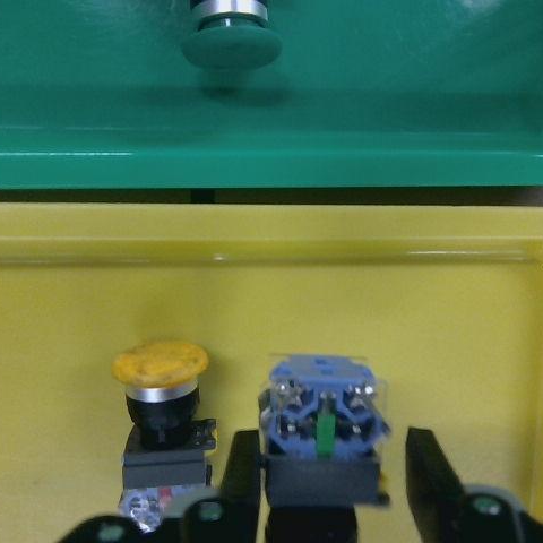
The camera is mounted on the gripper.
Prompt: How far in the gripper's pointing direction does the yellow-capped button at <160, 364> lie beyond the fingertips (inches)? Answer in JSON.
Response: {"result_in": 1.9}

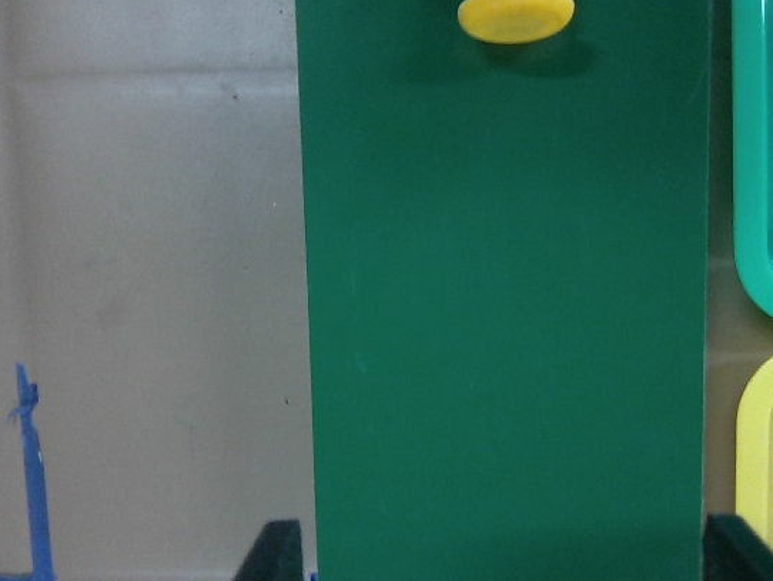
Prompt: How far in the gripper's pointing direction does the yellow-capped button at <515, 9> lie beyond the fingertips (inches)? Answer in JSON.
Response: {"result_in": 2.6}

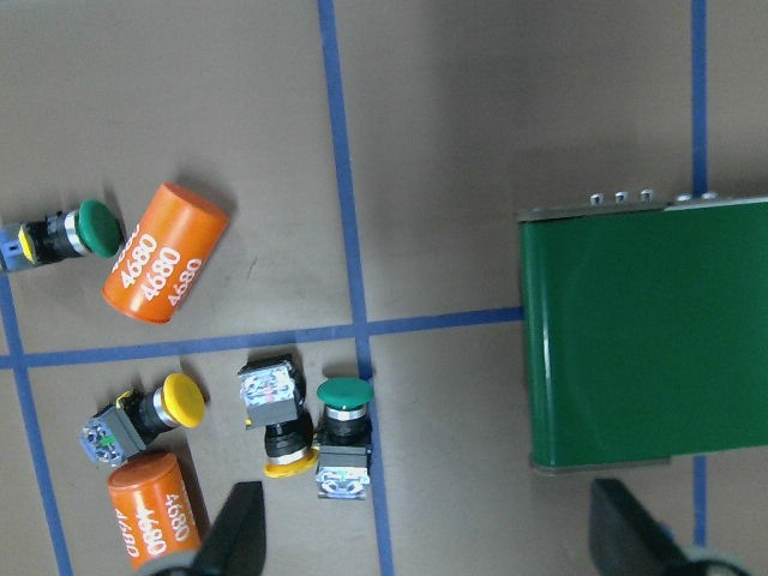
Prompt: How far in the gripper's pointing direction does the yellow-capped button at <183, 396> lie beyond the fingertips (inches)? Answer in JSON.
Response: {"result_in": 8.2}

